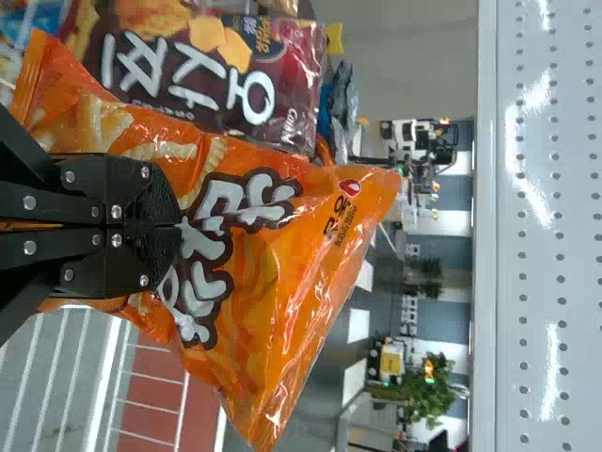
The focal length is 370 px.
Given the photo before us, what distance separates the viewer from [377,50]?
5.992 feet

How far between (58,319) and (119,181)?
28.8 centimetres

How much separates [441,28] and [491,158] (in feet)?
5.50

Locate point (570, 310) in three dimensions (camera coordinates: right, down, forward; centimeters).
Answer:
(19.0, 6.2, 26.3)

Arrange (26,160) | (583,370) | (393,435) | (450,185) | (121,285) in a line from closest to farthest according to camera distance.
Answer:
(26,160) < (121,285) < (583,370) < (393,435) < (450,185)

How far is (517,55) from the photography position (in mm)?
316

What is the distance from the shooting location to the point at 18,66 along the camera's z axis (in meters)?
0.39

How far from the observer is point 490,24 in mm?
328

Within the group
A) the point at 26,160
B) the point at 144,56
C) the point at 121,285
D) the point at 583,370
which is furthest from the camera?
the point at 144,56

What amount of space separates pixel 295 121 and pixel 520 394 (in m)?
0.30

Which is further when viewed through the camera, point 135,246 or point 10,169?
point 135,246

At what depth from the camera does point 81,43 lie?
0.31m

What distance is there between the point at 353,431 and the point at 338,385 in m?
1.11

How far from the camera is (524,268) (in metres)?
0.28

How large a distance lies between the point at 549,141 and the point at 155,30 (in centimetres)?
34.0

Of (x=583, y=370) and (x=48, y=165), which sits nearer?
(x=48, y=165)

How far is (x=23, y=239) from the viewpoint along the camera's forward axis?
3.64 inches

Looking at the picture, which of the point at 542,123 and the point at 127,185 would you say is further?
the point at 542,123

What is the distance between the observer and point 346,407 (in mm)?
5393

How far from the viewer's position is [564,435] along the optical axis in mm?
248

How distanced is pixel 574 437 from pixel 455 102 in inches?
81.25

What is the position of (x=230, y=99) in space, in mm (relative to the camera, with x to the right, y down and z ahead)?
(-68, -115, 341)

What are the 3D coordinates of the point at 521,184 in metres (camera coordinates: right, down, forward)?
(0.171, -0.032, 0.292)
